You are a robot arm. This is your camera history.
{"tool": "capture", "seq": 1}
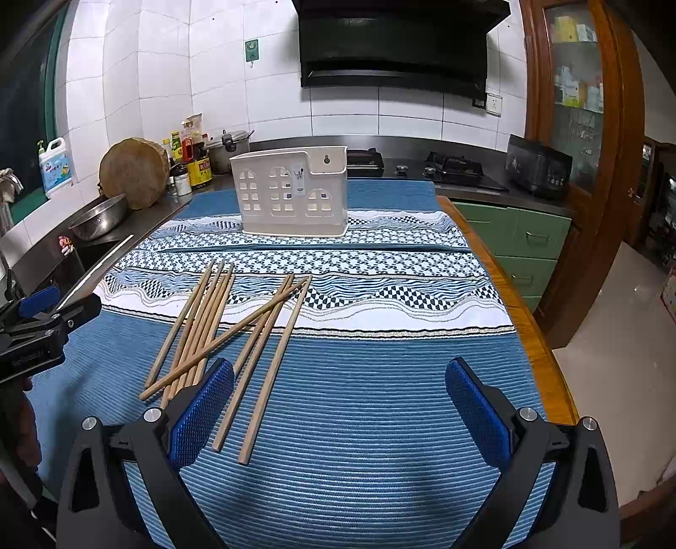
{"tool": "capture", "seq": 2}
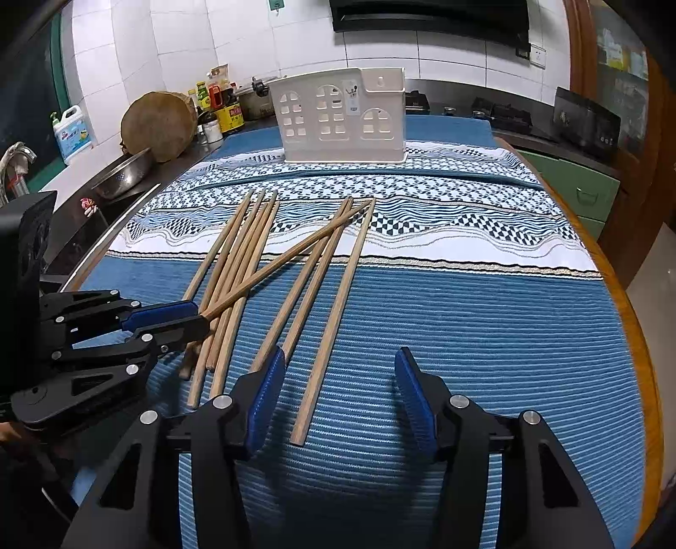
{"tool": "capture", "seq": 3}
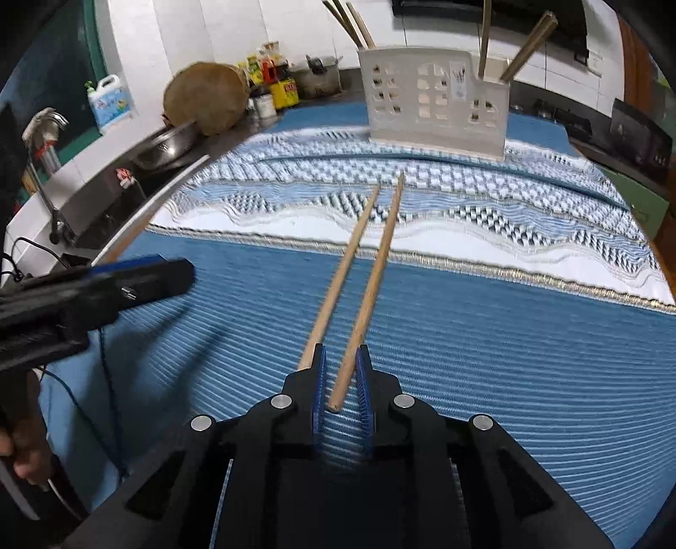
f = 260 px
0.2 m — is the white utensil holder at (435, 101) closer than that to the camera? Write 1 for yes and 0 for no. 0
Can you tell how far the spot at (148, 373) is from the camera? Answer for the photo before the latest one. Approximately 0.108 m
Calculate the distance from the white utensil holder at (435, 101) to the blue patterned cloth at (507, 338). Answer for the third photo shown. Approximately 0.280 m
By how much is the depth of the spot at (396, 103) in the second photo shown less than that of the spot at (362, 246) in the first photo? 0.121 m
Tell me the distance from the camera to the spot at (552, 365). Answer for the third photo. Approximately 0.106 m
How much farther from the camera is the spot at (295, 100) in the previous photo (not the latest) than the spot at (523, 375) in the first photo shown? 0.099 m
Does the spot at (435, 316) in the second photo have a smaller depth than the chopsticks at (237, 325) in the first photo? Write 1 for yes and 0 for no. 1
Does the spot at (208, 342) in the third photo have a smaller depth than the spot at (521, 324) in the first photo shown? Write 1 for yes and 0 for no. 1
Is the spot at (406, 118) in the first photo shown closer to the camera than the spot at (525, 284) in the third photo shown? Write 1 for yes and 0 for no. 0
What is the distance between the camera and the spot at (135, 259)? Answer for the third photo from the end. Approximately 0.399 m
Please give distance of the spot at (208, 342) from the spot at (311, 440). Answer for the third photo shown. Approximately 0.120 m
